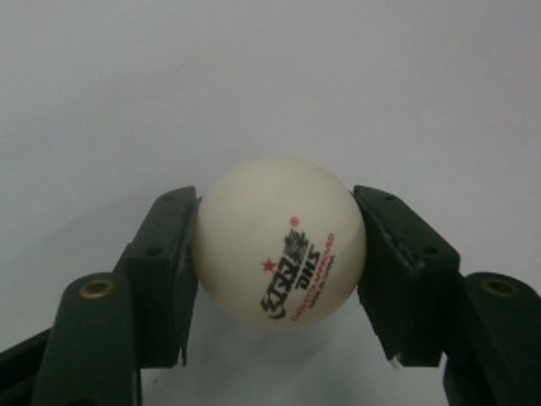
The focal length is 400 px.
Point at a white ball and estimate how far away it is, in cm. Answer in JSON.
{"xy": [280, 230], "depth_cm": 6.9}
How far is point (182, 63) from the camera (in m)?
0.166
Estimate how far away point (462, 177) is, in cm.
16.1
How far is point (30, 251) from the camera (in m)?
0.119
